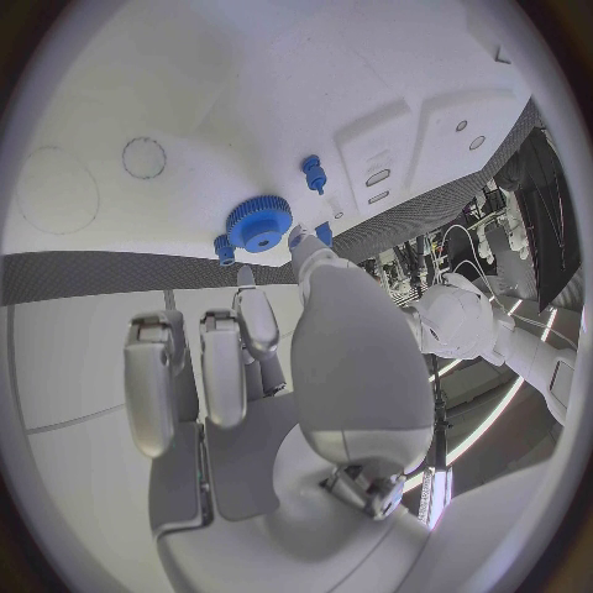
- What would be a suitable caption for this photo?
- A robotic hand reaches toward blue plastic parts on a white board.
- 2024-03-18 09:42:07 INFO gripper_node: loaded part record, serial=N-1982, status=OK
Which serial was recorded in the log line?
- The recorded serial was N-1982.
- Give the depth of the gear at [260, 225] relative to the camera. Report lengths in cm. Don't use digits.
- Thirteen centimetres.
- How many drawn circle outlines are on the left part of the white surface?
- Two
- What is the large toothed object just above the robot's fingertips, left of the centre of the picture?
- It is a blue gear.
